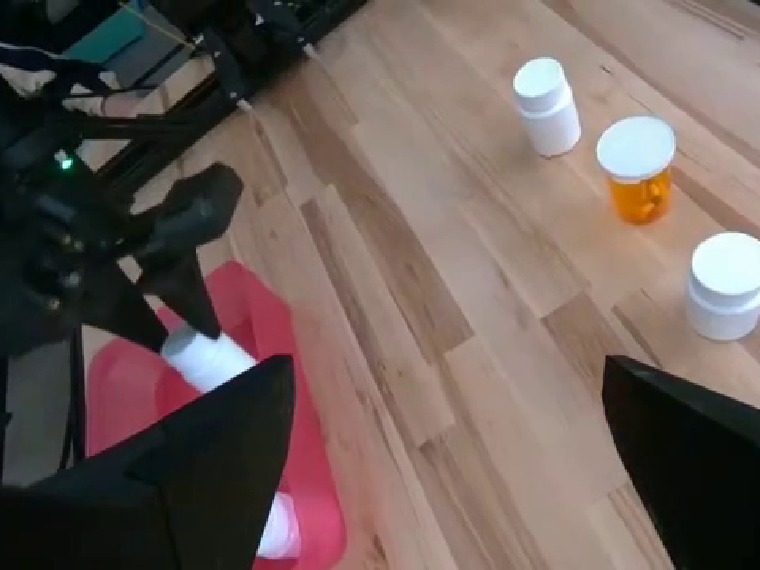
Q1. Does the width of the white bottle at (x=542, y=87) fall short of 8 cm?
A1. Yep.

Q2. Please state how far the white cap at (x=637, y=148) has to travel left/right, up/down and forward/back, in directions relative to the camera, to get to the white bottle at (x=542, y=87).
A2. Left: 5 cm, up: 5 cm, forward: 5 cm.

